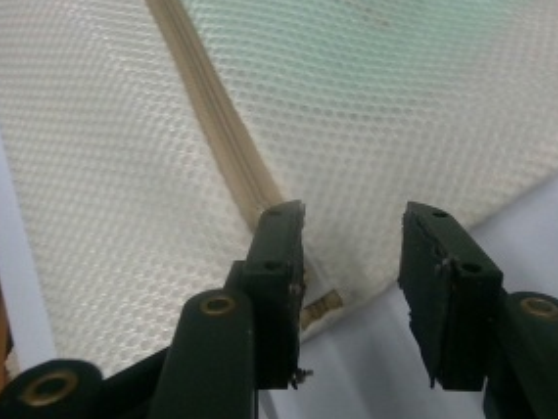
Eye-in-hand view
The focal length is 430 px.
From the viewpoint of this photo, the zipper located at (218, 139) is 161 mm away.
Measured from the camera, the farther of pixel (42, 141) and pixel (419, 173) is pixel (42, 141).
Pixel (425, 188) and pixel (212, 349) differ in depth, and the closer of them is pixel (212, 349).
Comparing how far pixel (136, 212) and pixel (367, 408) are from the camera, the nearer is pixel (367, 408).
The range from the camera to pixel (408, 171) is 149 mm.
